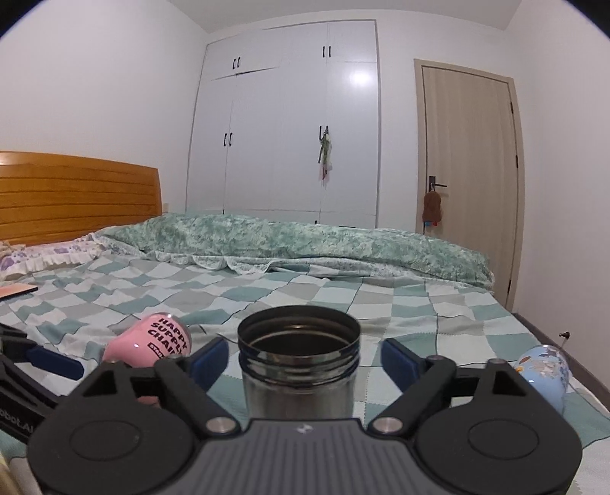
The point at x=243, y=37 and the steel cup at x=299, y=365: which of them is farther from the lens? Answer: My answer is the point at x=243, y=37.
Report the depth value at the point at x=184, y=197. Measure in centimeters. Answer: It's roughly 246.2 centimeters from the lens.
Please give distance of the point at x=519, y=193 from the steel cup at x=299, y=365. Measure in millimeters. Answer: 2435 millimeters or so.
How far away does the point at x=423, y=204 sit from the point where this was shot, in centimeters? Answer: I'd estimate 195.1 centimeters.
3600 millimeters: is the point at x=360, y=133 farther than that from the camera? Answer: no
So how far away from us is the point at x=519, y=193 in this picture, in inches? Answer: Estimated at 67.6 inches.
